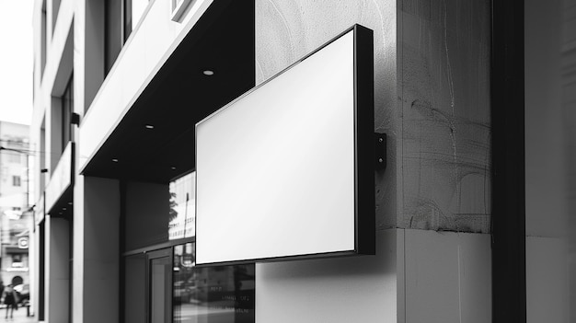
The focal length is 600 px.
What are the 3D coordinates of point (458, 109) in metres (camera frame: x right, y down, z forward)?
(0.60, -0.18, 2.09)

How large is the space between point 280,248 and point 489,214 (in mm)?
798

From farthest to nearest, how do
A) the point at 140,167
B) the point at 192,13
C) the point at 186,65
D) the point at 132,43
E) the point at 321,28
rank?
the point at 140,167 → the point at 132,43 → the point at 186,65 → the point at 192,13 → the point at 321,28

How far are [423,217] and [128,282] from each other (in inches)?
304

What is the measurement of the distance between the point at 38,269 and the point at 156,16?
1405 cm

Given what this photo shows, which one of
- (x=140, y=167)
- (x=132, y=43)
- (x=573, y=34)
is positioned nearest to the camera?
(x=573, y=34)

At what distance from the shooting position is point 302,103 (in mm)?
2268

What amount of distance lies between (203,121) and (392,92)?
1441mm

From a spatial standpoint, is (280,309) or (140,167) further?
(140,167)

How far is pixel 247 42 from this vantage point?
3.98 meters

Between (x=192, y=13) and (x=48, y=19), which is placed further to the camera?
(x=48, y=19)

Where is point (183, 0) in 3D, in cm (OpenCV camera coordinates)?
(-67, -103, 382)

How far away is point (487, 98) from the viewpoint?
2168mm

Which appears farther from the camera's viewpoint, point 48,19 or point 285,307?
point 48,19

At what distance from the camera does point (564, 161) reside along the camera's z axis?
1.92 metres

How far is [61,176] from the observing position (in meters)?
11.1

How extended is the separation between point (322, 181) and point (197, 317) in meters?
4.43

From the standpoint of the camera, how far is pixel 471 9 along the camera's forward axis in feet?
7.14

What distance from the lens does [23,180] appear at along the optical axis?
1422 cm

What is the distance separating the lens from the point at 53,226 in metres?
14.7

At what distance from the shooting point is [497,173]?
2125 mm

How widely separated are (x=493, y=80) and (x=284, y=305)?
4.03 feet

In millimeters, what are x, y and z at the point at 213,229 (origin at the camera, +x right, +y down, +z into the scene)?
(-378, 343, 3012)
